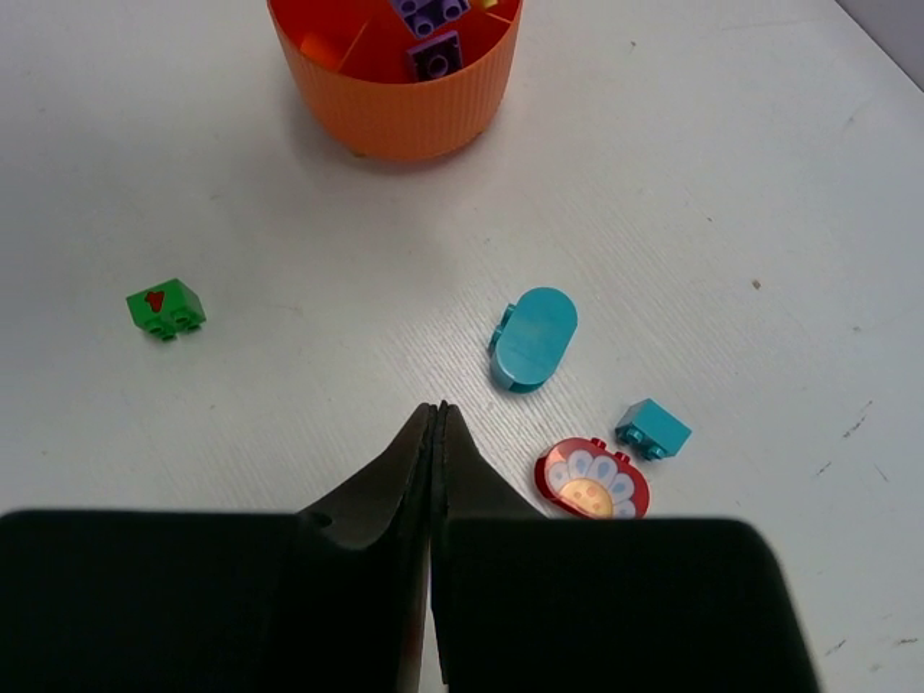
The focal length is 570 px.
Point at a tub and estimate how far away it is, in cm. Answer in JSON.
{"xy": [404, 110], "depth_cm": 32.1}
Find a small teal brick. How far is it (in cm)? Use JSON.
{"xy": [653, 426], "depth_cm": 32.8}
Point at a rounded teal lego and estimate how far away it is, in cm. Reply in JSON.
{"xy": [534, 337], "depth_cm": 33.7}
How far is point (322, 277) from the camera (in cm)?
37.4
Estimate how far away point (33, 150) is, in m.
0.387
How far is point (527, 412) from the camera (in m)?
0.358
